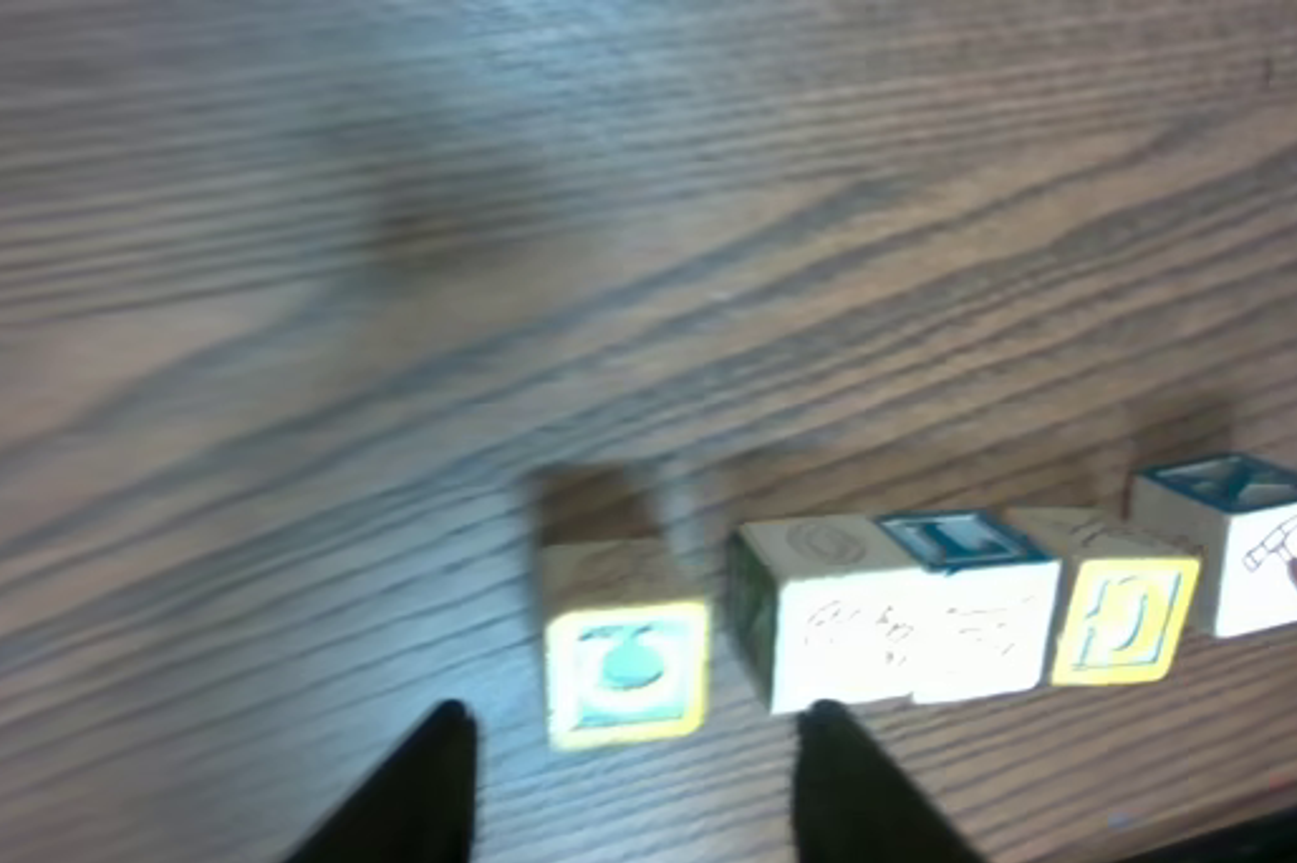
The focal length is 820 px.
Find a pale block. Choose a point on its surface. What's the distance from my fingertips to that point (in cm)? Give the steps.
Where the fingertips would meet: pixel (617, 746), depth ≈ 9.5 cm
Pale block: pixel (1131, 576), depth ≈ 17.1 cm
Forward = object depth − fingertip depth = 17.1 − 9.5 = 7.6 cm
Right of the fingertips ≈ 10.8 cm
Down from the fingertips ≈ -0.8 cm
Total distance = √(forward² + right² + down²) = √(7.6² + 10.8² + (-0.8)²) = 13.2 cm
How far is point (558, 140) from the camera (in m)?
0.152
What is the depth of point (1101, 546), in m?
0.175
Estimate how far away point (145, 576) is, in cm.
16.3
